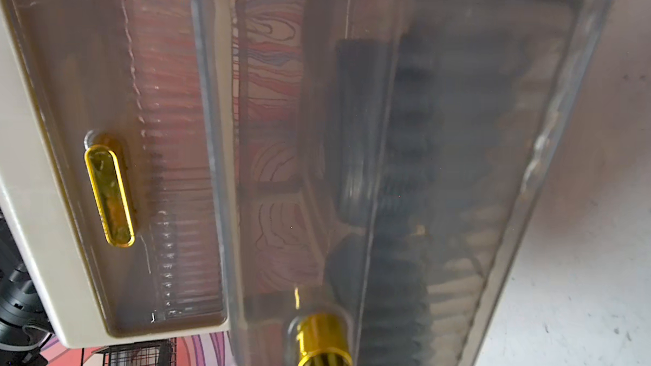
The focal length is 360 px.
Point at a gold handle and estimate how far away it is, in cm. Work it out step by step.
Pixel: (105, 169)
Opposite edges: (99, 136), (119, 247)
Size in pixels = √((119 − 99)² + (247 − 136)²) = 113 px
True size ≈ 5.2 cm
Distance from the camera = focal length × true size ÷ size in pixels = 360 × 5.2 ÷ 113 = 16.6 cm
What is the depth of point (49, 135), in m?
0.14
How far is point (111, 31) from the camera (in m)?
0.13
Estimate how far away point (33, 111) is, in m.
0.14
